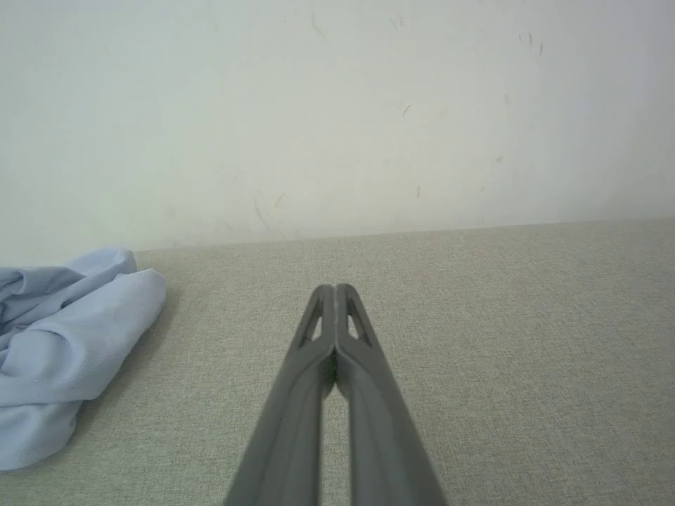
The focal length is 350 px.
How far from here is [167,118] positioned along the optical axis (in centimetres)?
49.7

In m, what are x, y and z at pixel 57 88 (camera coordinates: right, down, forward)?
(-0.387, -0.227, 0.469)

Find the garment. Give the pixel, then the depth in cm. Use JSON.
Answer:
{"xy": [25, 358], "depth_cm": 23.1}

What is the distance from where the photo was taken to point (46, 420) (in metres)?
0.216

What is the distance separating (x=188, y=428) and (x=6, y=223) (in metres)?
0.616

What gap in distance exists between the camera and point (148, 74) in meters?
0.462

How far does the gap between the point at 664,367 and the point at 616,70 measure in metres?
0.445

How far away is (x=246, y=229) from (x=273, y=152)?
0.499ft

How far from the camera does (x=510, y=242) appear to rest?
0.410m

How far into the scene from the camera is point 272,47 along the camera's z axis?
1.465 feet

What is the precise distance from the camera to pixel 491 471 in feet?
0.640

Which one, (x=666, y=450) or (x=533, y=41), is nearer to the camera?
(x=666, y=450)

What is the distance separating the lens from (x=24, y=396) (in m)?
0.214

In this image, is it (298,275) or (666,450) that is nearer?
(666,450)

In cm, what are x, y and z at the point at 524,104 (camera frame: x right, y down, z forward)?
(27.4, -21.9, 49.6)

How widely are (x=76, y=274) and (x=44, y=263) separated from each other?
452 mm

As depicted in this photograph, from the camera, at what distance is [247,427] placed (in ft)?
0.749
